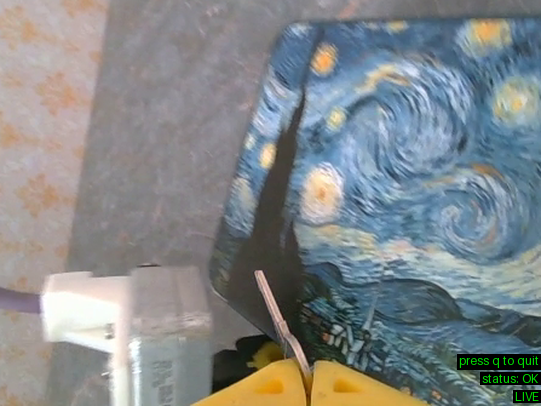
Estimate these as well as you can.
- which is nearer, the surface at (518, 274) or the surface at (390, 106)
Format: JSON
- {"value": "surface at (518, 274)"}
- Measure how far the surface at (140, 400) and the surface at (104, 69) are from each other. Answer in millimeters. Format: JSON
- {"value_mm": 579}
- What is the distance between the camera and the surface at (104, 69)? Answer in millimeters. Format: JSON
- {"value_mm": 640}
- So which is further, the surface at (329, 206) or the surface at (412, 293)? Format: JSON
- {"value": "surface at (329, 206)"}
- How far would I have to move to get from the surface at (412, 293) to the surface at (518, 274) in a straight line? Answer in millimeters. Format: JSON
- {"value_mm": 33}
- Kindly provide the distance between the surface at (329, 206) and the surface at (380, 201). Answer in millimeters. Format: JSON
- {"value_mm": 23}
